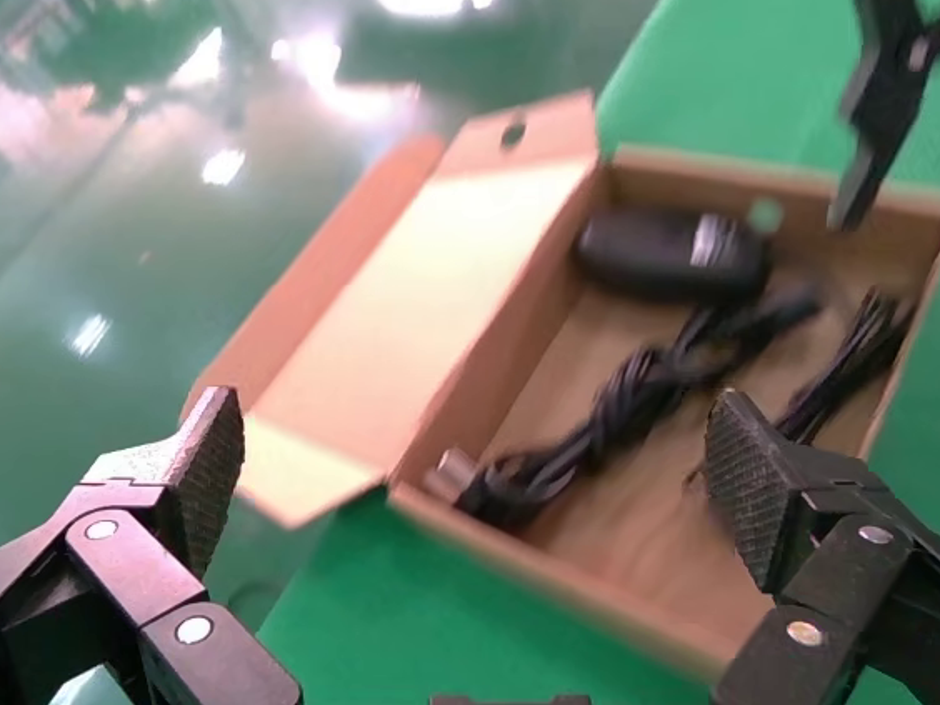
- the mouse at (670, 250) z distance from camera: 38.5 centimetres.
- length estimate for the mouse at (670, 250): 10.3 centimetres.
